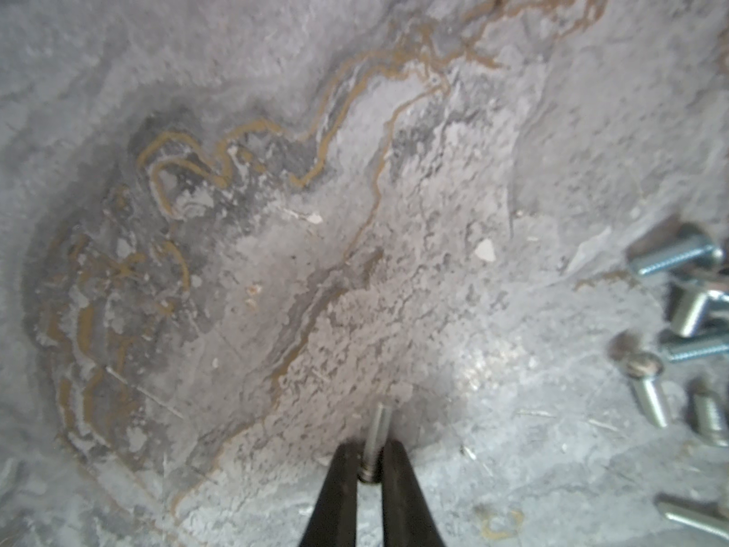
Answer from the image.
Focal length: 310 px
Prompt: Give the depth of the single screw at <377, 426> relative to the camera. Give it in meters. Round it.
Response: 0.09 m or so.

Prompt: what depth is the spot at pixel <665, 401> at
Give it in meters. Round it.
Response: Its depth is about 0.08 m.

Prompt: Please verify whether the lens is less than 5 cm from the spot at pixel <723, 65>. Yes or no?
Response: No.

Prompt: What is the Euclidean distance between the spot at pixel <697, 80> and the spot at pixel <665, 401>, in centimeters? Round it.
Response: They're about 7 cm apart.

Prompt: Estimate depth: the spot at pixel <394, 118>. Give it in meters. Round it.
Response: It's 0.07 m away.

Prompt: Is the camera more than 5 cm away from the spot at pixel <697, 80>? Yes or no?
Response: Yes.

